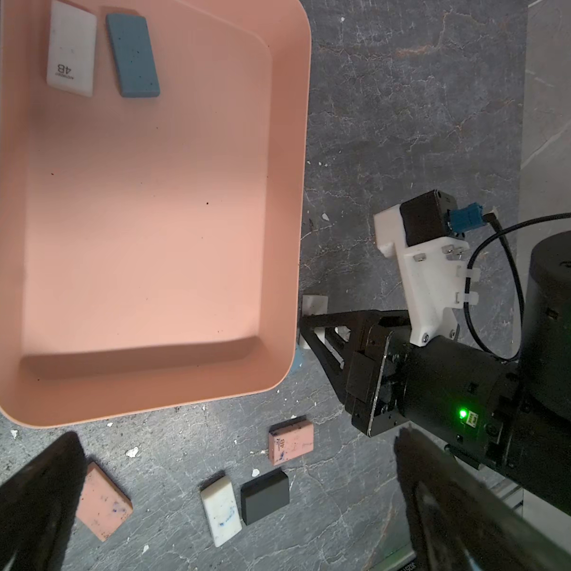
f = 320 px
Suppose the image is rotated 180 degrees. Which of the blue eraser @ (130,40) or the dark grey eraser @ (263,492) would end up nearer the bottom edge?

the blue eraser

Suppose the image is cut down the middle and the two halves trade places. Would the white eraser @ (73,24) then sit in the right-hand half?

yes

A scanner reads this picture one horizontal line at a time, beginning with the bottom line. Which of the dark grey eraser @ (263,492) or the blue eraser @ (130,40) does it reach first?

the dark grey eraser

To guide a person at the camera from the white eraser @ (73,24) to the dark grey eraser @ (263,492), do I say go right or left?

right

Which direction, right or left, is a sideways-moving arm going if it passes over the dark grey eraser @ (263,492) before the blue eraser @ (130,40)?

left

